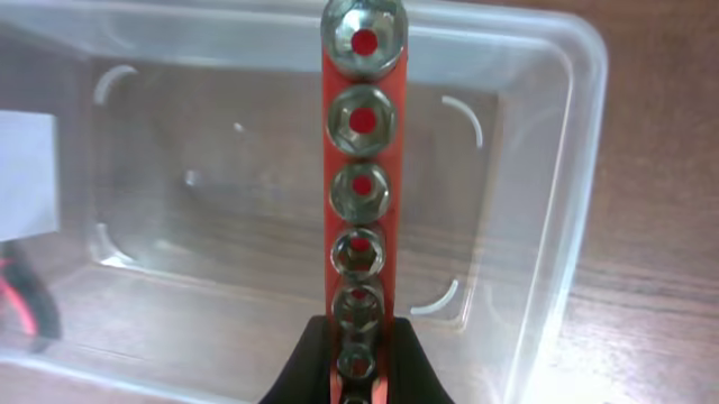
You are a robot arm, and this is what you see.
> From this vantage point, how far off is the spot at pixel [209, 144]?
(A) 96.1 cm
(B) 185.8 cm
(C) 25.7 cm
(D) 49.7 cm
C
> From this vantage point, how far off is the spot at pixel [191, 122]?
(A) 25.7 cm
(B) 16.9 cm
A
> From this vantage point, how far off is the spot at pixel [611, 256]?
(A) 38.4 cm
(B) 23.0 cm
B
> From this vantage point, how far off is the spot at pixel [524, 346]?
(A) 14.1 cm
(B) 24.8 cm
B
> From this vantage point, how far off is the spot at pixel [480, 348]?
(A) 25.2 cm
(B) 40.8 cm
A
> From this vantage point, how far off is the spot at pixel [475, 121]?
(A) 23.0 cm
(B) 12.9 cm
A
